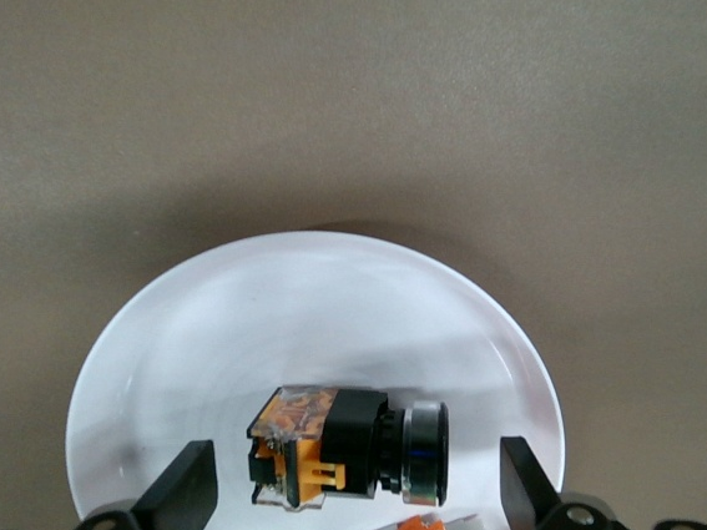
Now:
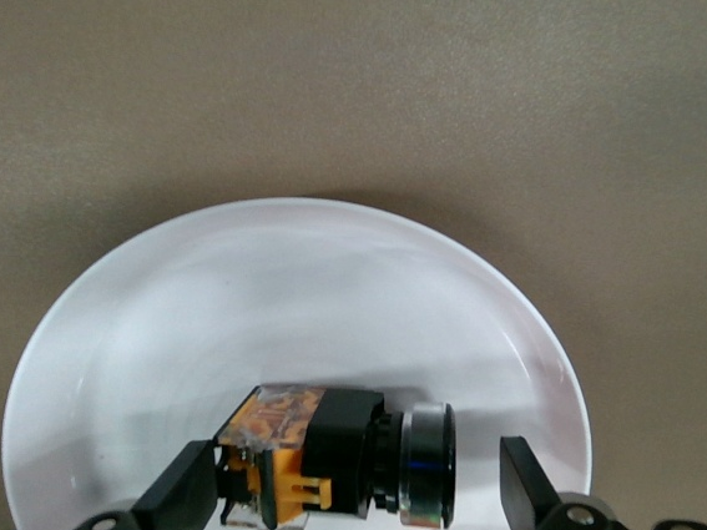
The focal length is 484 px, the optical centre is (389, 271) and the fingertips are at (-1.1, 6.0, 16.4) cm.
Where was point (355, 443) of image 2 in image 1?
[364, 435]
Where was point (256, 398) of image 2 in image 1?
[279, 397]
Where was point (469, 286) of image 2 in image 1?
[461, 303]
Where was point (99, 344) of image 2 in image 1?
[143, 352]
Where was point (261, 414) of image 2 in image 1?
[284, 411]
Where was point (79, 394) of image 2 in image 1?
[127, 394]
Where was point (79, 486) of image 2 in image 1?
[125, 475]
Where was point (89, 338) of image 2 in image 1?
[135, 347]
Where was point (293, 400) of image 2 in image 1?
[311, 399]
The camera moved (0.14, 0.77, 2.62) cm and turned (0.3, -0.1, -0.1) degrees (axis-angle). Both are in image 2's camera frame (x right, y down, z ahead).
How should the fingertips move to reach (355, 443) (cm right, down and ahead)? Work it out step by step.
In image 1: (364, 435)
Lens distortion: small
Corrected for the turn = (364, 435) rotated by (-0.3, 0.1, 0.1) degrees = (365, 438)
Parallax in x = 365 - 355 = 10 px
Pixels from centre = 365 - 389 = -24 px
Depth = (focal length × move right - pixels from centre × move ahead) / parallax = (484 × 0.14 - (-24) × 2.62) / 10 = (67.76 - (-62.88)) / 10 = 130.64 / 10 = 13.1 cm
Right of the camera = (x - centre x) × depth / focal length = (355 - 389) × 13.1 / 484 = -0.9 cm
Down from the camera = (y - centre y) × depth / focal length = (443 - 271) × 13.1 / 484 = 4.7 cm
Offset = (right, down, depth) - fingertips = (-0.9, 4.7, 13.1) - (-1.1, 6.0, 16.4) = (0.2, -1.3, -3.3) cm
Between the fingers? maybe
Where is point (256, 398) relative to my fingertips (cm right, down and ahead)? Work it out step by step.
In image 1: (279, 397)
Lens distortion: small
Corrected for the turn = (279, 397) rotated by (-0.3, 0.1, 0.1) degrees = (280, 399)
Parallax in x = 280 - 256 = 24 px
Pixels from centre = 280 - 389 = -109 px
Depth = (focal length × move right - pixels from centre × move ahead) / parallax = (484 × 0.14 - (-109) × 2.62) / 24 = (67.76 - (-285.58)) / 24 = 353.34 / 24 = 14.7 cm
Right of the camera = (x - centre x) × depth / focal length = (256 - 389) × 14.7 / 484 = -4.0 cm
Down from the camera = (y - centre y) × depth / focal length = (398 - 271) × 14.7 / 484 = 3.9 cm
Offset = (right, down, depth) - fingertips = (-4.0, 3.9, 14.7) - (-1.1, 6.0, 16.4) = (-2.9, -2.1, -1.7) cm
Between the fingers? no
